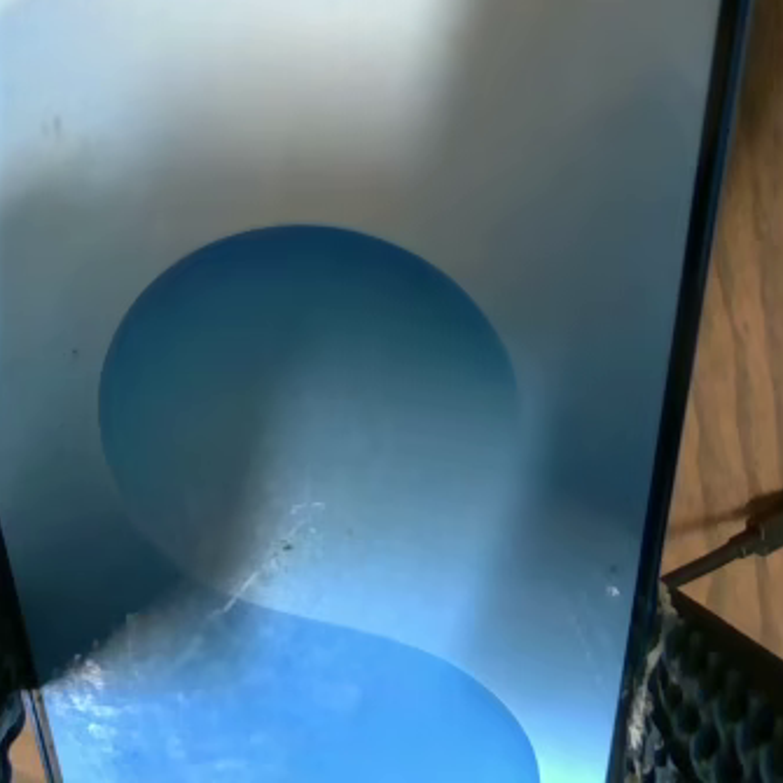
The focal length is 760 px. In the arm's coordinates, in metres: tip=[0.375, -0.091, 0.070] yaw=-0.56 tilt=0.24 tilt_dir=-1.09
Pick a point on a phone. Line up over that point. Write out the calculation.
Phone: pixel (307, 171)
Going straight down, the gripper lands at: (323, 631)
Error right in the picture: about -0.001 m
Error up in the picture: about 0.058 m
Picture right, in the arm's axes = (cos(yaw), sin(yaw)) = (cos(-0.56), sin(-0.56)) = (0.847, -0.531)
Picture up, in the arm's axes = (-sin(yaw), cos(yaw)) = (0.531, 0.847)
Move = error right * picture right + error up * picture up = -0.001 * (0.847, -0.531) + 0.058 * (0.531, 0.847) = (0.030, 0.050) m
New position = tip + move = (0.375, -0.091) + (0.030, 0.050) = (0.405, -0.041) m
Distance to move = sqrt(0.030^2 + 0.050^2) = 0.058 m
Lined up before the move (within 0.02 m)? 0.058 >= 0.02, so no
